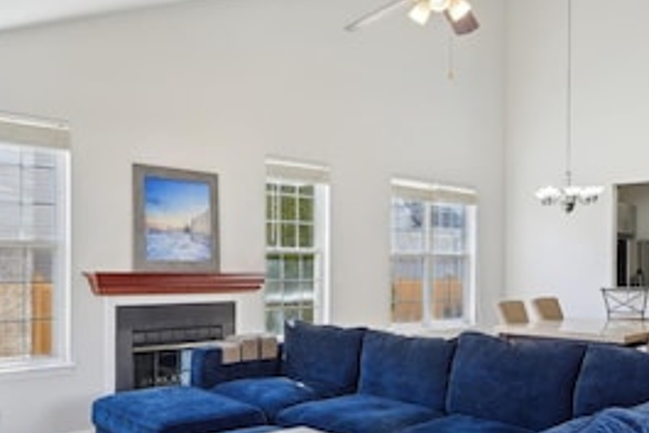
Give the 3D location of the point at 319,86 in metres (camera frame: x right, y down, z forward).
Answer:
(-0.11, -1.18, 6.31)

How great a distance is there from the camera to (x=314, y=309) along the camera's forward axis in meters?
6.19

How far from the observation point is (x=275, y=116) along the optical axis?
19.2ft

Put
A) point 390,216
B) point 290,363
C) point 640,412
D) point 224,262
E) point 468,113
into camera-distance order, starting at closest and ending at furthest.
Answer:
point 640,412 < point 290,363 < point 224,262 < point 390,216 < point 468,113

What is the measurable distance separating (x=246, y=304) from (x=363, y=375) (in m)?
1.62

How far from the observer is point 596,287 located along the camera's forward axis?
8.08 metres

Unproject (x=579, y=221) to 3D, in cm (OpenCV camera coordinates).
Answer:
(283, 12, 827)

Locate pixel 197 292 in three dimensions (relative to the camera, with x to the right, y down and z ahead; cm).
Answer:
(-103, 61, 499)

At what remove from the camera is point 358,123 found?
668cm

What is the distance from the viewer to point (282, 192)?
19.6ft

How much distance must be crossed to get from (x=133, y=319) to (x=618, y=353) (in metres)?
3.04

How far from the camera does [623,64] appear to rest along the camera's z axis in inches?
320

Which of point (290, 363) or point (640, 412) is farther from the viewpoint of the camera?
point (290, 363)

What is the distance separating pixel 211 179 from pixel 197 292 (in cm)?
94

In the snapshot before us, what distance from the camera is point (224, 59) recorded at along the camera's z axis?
215 inches

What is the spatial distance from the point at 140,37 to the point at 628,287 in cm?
635

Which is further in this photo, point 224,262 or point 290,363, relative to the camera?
point 224,262

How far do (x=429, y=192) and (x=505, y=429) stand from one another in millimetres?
4415

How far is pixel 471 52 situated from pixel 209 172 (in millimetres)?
4314

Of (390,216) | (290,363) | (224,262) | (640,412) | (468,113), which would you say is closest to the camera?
(640,412)

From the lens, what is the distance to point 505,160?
8837mm

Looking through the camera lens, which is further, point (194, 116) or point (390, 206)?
point (390, 206)

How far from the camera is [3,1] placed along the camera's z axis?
11.3 feet
